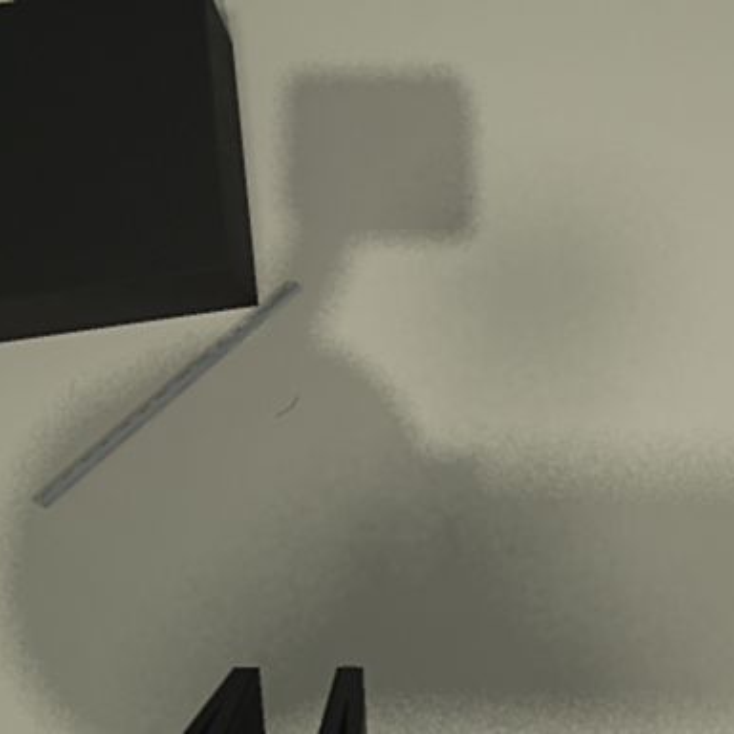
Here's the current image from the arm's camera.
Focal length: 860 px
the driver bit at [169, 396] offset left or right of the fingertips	58 mm to the left
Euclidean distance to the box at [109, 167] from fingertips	149 mm
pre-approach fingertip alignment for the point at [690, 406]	74 mm to the right; 4 mm up
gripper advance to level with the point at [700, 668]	92 mm
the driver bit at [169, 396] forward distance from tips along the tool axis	117 mm
